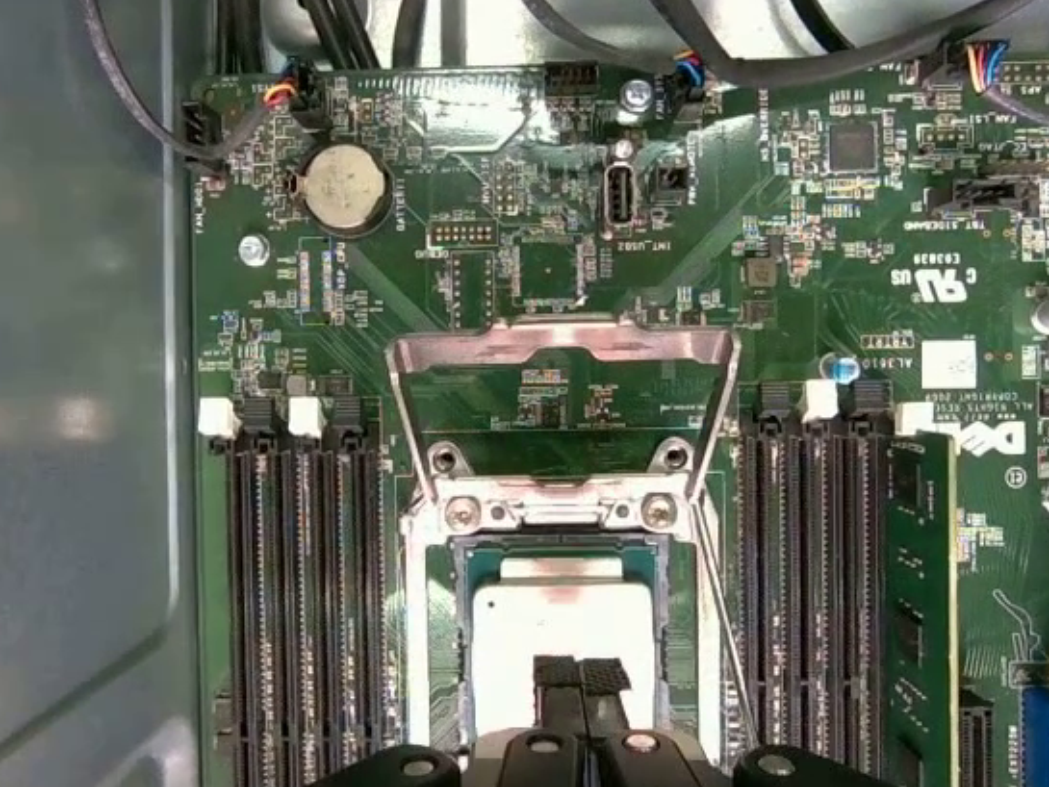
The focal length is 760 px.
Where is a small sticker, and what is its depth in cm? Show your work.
Location: (947, 358)
Edges: (922, 364), (976, 364)
Apparent size = 976 − 922 = 54 px
Actual size ≈ 1.3 cm
Distance from the camera = focal length × actual size ÷ apparent size = 760 × 1.3 ÷ 54 = 18.3 cm
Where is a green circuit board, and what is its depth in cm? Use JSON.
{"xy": [878, 222], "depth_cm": 18.3}
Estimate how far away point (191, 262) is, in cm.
18.9
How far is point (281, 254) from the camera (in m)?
0.188
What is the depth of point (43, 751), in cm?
13.4
